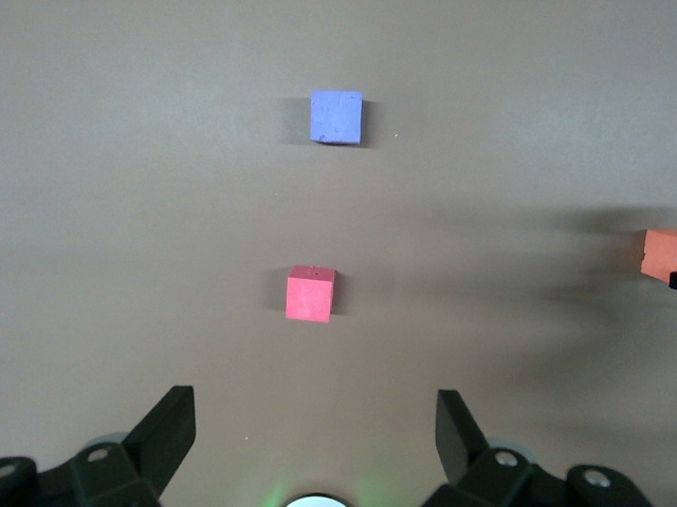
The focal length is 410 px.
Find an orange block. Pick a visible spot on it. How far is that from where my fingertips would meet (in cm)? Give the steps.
Where the fingertips would meet: at (316, 412), depth ~ 16.4 cm
Orange block: at (659, 263), depth ~ 54.9 cm
Ahead = object depth - fingertip depth = 54.9 - 16.4 = 38.5 cm
Right of the fingertips ~ 44.0 cm
Down from the fingertips ~ -5.5 cm
Straight-line distance = sqrt(ahead**2 + right**2 + down**2) = sqrt(38.5**2 + 44.0**2 + (-5.5)**2) = 58.7 cm
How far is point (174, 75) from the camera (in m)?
0.55
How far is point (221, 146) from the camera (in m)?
0.57
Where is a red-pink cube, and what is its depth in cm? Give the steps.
Location: (309, 282)
Edges: (306, 320), (312, 267)
Size in the image = sqrt((312 - 306)**2 + (320 - 267)**2) = 53 px
Physical size ~ 7.7 cm
Distance = focal length * physical size / size in the image = 410 * 7.7 / 53 = 59.6 cm
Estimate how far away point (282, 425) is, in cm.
66.7
